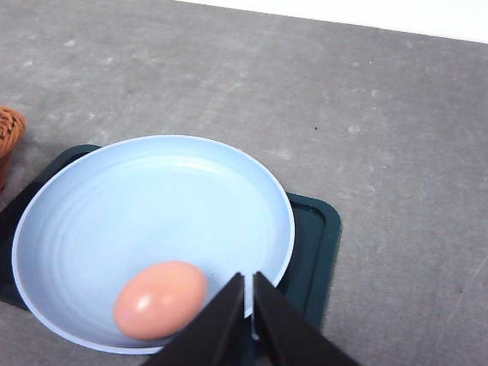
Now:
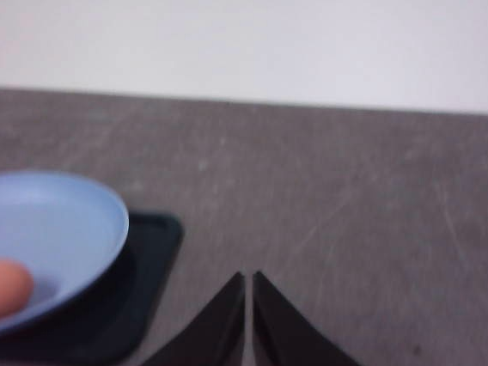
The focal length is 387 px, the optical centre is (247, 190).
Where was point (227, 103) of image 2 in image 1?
[375, 33]
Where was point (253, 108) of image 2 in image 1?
[408, 44]
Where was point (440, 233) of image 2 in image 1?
out of view
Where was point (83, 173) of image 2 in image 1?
[228, 128]
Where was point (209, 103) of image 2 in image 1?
[353, 32]
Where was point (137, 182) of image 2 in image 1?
[284, 147]
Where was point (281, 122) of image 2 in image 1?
[443, 69]
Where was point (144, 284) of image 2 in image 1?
[310, 295]
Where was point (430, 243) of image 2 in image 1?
out of view
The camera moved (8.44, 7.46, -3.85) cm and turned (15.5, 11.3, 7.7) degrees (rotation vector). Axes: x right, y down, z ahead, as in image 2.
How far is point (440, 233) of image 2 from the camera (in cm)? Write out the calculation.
Same point in image 1: out of view, so can't triangulate
Estimated depth ≈ 38.3 cm
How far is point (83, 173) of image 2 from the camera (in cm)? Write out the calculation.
Same point in image 1: (228, 128)
Lens distortion: small
Without the rotation = (228, 128) rotated by (-15.5, -11.3, -7.7) degrees = (149, 242)
Parallax in y = 242 − 173 = 69 px
Pixels from centre = 242 − 190 = 52 px
Depth = (focal length × move down − pixels from centre × move ahead) ÷ parallax = (387 × 7.46 − 52 × (-3.85)) ÷ 69 = (2887.02 − (-200.2)) ÷ 69 = 3087.22 ÷ 69 = 44.7 cm
